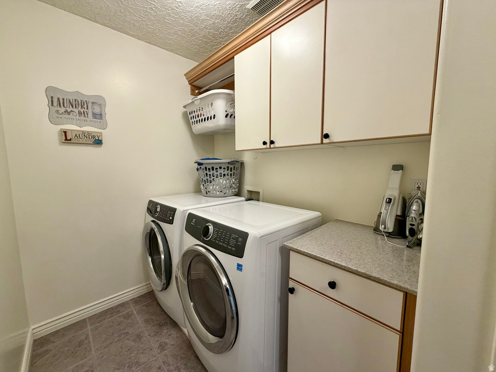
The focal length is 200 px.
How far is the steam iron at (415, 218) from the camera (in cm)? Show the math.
Opposite edges: (417, 191), (412, 246)
Physical size parallel to the image plane ≈ 26.0 cm
Apparent size = √((417 − 412)² + (246 − 191)²) = 55 px
Depth = focal length × physical size ÷ apparent size = 200 × 26.0 ÷ 55 = 94.5 cm
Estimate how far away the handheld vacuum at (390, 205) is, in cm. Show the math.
Opposite edges: (392, 164), (389, 236)
Physical size parallel to the image plane ≈ 39.7 cm
Apparent size = √((392 − 389)² + (236 − 164)²) = 72 px
Depth = focal length × physical size ÷ apparent size = 200 × 39.7 ÷ 72 = 110.3 cm
